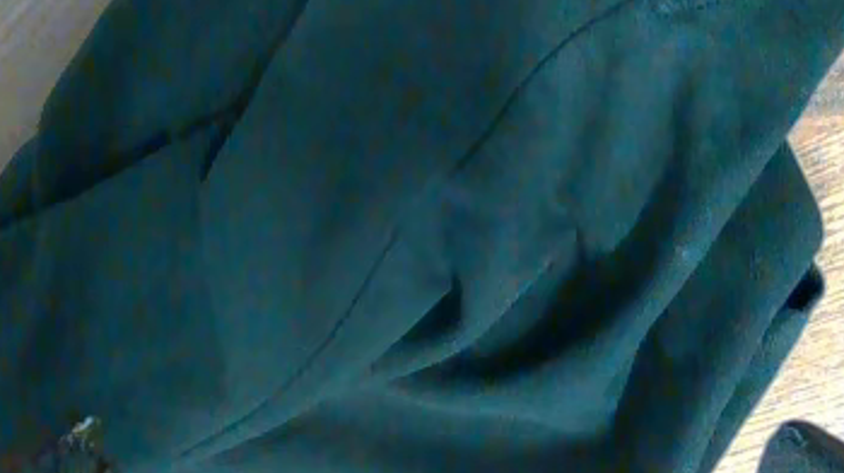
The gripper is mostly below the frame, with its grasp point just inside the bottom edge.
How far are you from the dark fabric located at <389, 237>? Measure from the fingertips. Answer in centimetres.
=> The fingertips are 13 cm from the dark fabric located at <389, 237>.
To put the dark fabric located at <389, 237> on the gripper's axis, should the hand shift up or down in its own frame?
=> To aim directly at the dark fabric located at <389, 237>, the end effector must shift, in its own frame, down.
